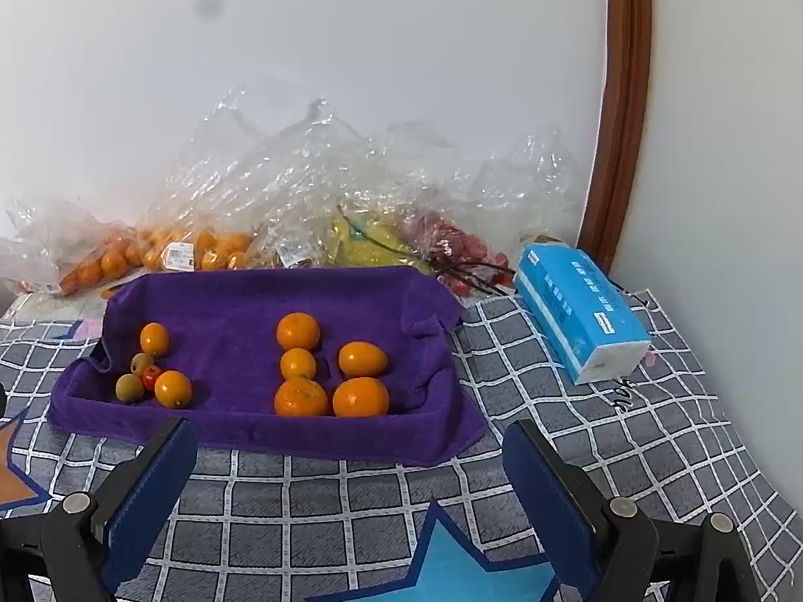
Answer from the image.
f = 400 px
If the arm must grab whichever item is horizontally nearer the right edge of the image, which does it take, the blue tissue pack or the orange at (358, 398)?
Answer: The blue tissue pack.
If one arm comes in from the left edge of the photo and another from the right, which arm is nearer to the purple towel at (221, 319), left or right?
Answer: Left.
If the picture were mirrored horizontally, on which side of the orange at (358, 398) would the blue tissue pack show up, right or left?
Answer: Left.
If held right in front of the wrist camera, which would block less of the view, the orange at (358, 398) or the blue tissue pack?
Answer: The orange.
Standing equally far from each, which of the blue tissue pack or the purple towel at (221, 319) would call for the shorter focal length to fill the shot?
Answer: The purple towel.
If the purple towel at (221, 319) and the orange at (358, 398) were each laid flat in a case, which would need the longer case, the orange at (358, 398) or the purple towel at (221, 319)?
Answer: The purple towel.
